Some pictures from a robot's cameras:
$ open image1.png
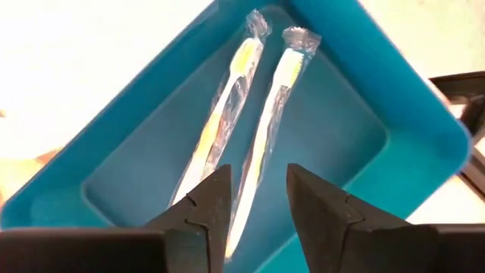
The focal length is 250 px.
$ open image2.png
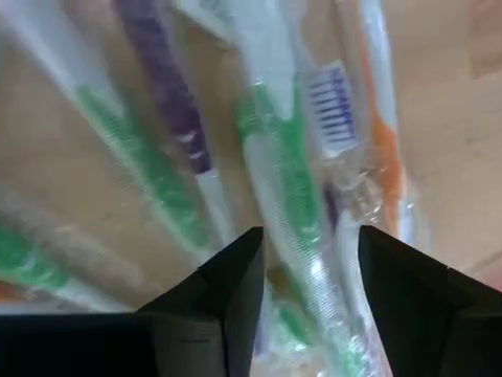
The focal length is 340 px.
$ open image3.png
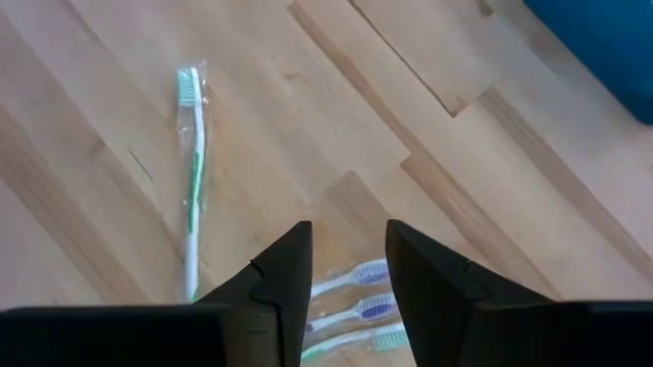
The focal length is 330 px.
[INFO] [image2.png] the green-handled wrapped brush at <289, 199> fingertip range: 23 millimetres.
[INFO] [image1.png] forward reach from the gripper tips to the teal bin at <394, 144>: 108 millimetres.
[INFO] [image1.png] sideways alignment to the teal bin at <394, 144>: Right 127 millimetres.
